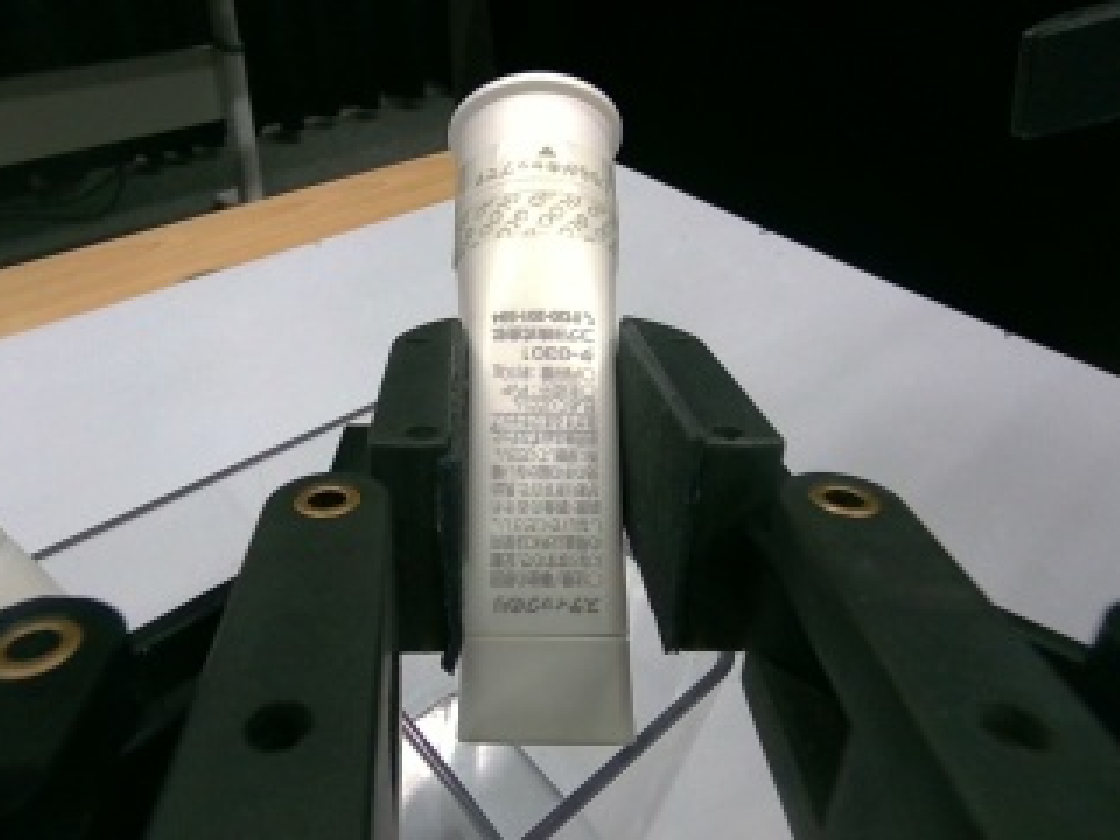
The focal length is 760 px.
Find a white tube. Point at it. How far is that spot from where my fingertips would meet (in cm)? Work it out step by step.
Where the fingertips would meet: pixel (555, 463), depth ≈ 11.2 cm
White tube: pixel (537, 369), depth ≈ 8.9 cm
Ahead = object depth − fingertip depth = 8.9 − 11.2 = -2.3 cm
Right of the fingertips ≈ -0.4 cm
Down from the fingertips ≈ -1.2 cm
Straight-line distance = √(ahead² + right² + down²) = √((-2.3)² + (-0.4)² + (-1.2)²) = 2.6 cm
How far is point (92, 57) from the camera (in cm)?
178.8
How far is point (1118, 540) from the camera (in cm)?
24.0
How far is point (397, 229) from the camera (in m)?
0.388
